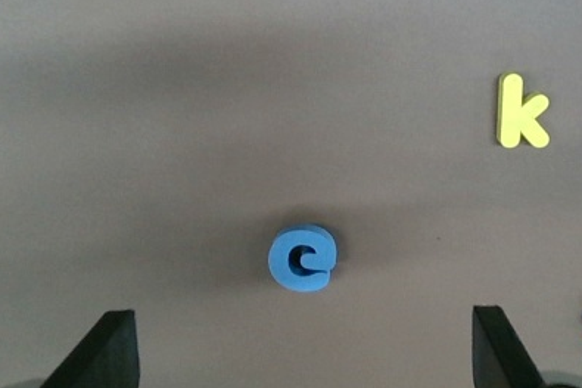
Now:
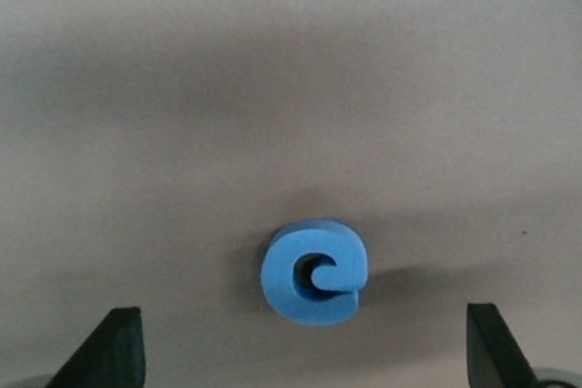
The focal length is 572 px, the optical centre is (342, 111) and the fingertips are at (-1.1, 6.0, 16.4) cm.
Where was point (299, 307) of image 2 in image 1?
[291, 279]
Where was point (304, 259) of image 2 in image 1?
[296, 248]
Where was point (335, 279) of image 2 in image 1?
[315, 262]
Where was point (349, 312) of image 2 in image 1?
[323, 283]
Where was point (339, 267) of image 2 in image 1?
[318, 255]
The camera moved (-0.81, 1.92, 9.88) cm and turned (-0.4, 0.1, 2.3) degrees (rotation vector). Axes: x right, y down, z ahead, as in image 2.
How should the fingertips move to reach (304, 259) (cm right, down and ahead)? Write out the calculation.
Match in image 1: (296, 248)
Lens distortion: small
Without the rotation = (296, 248) rotated by (0.4, -0.1, -2.3) degrees = (301, 246)
Shift in y = 246 - 259 = -13 px
Pixels from centre = 246 - 111 = 135 px
Depth = (focal length * move down - pixels from centre * move ahead) / shift = (572 * 1.92 - 135 * 9.88) / (-13) = (1098.24 - 1333.8) / (-13) = -235.56 / (-13) = 18.1 cm
Right of the camera = (x - centre x) * depth / focal length = (304 - 342) * 18.1 / 572 = -1.2 cm
Down from the camera = (y - centre y) * depth / focal length = (259 - 111) * 18.1 / 572 = 4.7 cm
From the fingertips = (right, down, depth) - fingertips = (-1.2, 4.7, 18.1) - (-1.1, 6.0, 16.4) = (-0.1, -1.3, 1.7) cm
If I closed now, would that point be between the fingertips? maybe
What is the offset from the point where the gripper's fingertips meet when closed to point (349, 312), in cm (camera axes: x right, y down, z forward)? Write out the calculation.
Match in image 1: (323, 283)
Lens distortion: small
Without the rotation = (323, 283) rotated by (0.4, -0.1, -2.3) degrees = (329, 279)
Shift in y = 279 - 312 = -33 px
Pixels from centre = 279 - 111 = 168 px
Depth = (focal length * move down - pixels from centre * move ahead) / shift = (572 * 1.92 - 168 * 9.88) / (-33) = (1098.24 - 1659.84) / (-33) = -561.6 / (-33) = 17.0 cm
Right of the camera = (x - centre x) * depth / focal length = (349 - 342) * 17.0 / 572 = 0.2 cm
Down from the camera = (y - centre y) * depth / focal length = (312 - 111) * 17.0 / 572 = 6.0 cm
From the fingertips = (right, down, depth) - fingertips = (0.2, 6.0, 17.0) - (-1.1, 6.0, 16.4) = (1.3, 0.0, 0.6) cm
If I closed now, would that point be between the fingertips? maybe
